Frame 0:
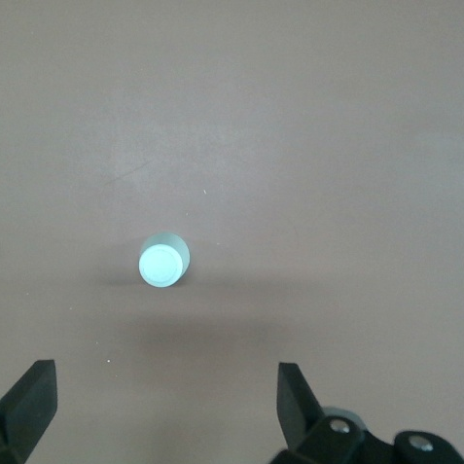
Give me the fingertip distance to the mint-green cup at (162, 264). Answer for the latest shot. about 0.320 m
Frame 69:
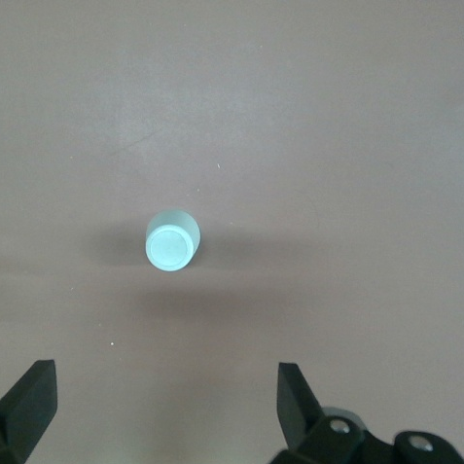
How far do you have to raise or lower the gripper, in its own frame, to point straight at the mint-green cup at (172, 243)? 0.017 m up
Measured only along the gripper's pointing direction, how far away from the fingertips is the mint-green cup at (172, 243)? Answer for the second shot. about 0.280 m
